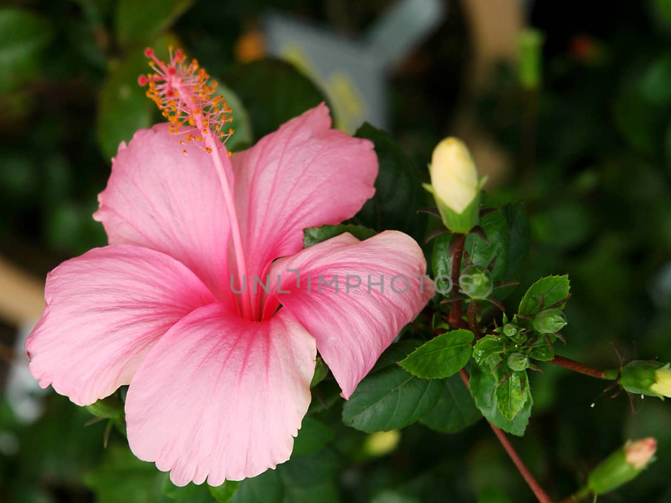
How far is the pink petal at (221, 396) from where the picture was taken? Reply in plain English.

The z-distance from the camera to the pink petal at (221, 396) is 261 millimeters.

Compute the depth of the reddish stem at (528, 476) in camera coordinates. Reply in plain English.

The camera sees the reddish stem at (528, 476) at a depth of 294 millimeters.

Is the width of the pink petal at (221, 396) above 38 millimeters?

Yes.

